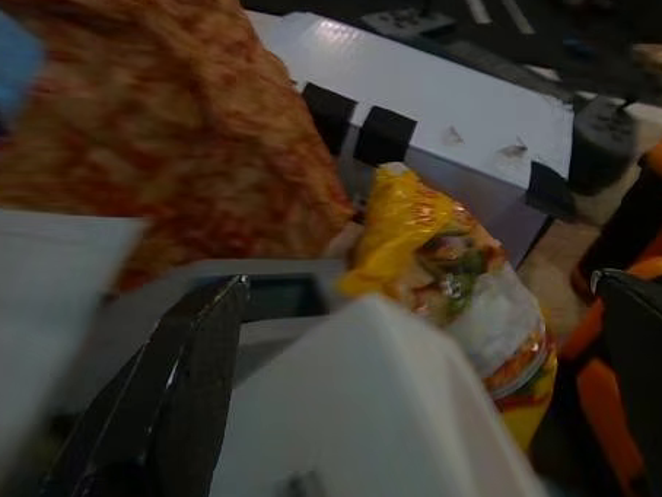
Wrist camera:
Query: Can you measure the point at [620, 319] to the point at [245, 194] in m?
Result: I get 0.196 metres.
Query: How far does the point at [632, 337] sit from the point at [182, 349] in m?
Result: Around 0.068 metres, point to point.
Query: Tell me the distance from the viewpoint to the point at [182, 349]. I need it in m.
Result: It's roughly 0.080 metres from the lens.
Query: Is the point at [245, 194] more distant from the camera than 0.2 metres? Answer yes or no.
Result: yes
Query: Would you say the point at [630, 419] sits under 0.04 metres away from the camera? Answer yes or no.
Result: no
